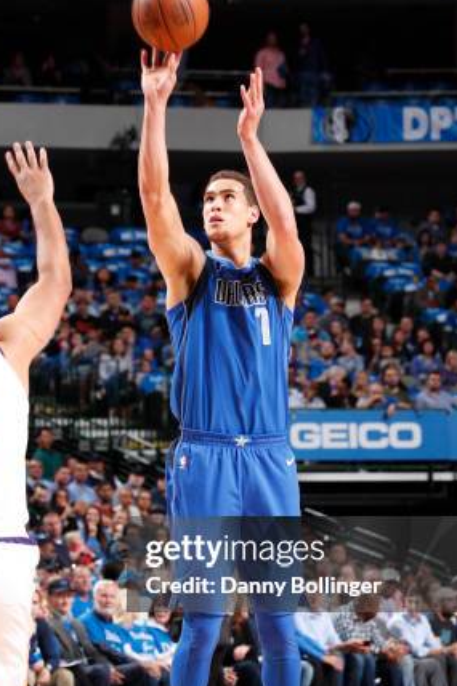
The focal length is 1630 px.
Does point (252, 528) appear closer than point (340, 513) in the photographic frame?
Yes

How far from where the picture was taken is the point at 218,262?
24.3 feet

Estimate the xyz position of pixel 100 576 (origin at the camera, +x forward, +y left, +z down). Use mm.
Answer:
(14092, 1116, 2030)

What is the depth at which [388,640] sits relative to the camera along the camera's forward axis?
15.3m

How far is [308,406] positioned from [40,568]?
580 cm

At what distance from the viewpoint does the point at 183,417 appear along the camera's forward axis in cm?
731

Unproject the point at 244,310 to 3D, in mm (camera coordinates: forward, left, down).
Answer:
(7285, -72, -147)

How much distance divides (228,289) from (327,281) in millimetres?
18977

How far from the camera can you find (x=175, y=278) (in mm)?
7262

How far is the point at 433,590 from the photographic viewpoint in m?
16.5

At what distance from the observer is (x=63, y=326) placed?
20848 mm

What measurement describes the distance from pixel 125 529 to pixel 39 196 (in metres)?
9.20

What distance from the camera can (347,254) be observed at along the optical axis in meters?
26.1

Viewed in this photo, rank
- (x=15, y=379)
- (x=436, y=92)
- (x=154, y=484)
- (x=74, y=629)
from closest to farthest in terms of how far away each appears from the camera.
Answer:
(x=15, y=379)
(x=74, y=629)
(x=154, y=484)
(x=436, y=92)

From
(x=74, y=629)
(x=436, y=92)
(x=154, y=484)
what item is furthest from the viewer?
(x=436, y=92)

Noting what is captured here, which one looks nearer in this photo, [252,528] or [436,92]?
[252,528]

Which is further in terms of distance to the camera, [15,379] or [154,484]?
[154,484]

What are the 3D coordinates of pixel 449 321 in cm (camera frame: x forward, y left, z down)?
(2388, -324, -32)

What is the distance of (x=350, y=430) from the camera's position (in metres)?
19.2

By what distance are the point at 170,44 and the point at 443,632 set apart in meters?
9.82

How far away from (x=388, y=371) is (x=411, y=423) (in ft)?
3.48

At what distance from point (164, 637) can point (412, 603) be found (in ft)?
10.1

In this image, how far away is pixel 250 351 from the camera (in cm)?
724
